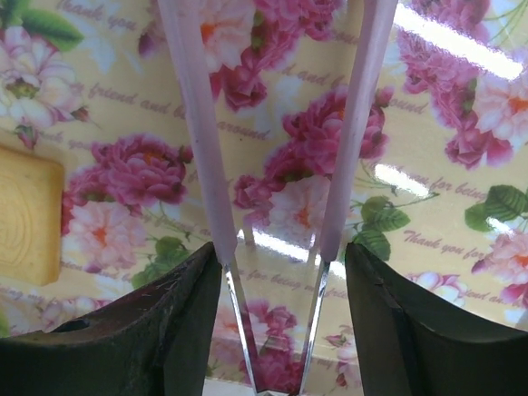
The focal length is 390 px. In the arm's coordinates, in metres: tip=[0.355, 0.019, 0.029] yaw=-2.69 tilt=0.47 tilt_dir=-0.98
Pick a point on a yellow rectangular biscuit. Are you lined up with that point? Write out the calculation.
Yellow rectangular biscuit: pixel (8, 183)
Going straight down, the gripper lands at: (286, 241)
Error right in the image: about -0.097 m
Error up in the image: about 0.027 m
Image right, in the arm's axes = (cos(yaw), sin(yaw)) = (cos(-2.69), sin(-2.69)) = (-0.900, -0.436)
Image up, in the arm's axes = (-sin(yaw), cos(yaw)) = (0.436, -0.900)
Move = error right * image right + error up * image up = -0.097 * (-0.900, -0.436) + 0.027 * (0.436, -0.900) = (0.099, 0.018) m
New position = tip + move = (0.355, 0.019) + (0.099, 0.018) = (0.454, 0.037) m
Length of the move = sqrt(0.099^2 + 0.018^2) = 0.101 m
Lined up (within 0.02 m)? 0.101 >= 0.02, so no
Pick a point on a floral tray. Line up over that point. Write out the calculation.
Floral tray: pixel (518, 173)
Going straight down, the gripper lands at: (286, 241)
Error right in the image: about 0.084 m
Error up in the image: about 0.029 m
Image right, in the arm's axes = (cos(yaw), sin(yaw)) = (cos(-2.69), sin(-2.69)) = (-0.900, -0.436)
Image up, in the arm's axes = (-sin(yaw), cos(yaw)) = (0.436, -0.900)
Move = error right * image right + error up * image up = 0.084 * (-0.900, -0.436) + 0.029 * (0.436, -0.900) = (-0.063, -0.063) m
New position = tip + move = (0.355, 0.019) + (-0.063, -0.063) = (0.292, -0.044) m
Length of the move = sqrt((-0.063)^2 + (-0.063)^2) = 0.089 m
Lined up to begin with (within 0.02 m)? 0.089 >= 0.02, so no
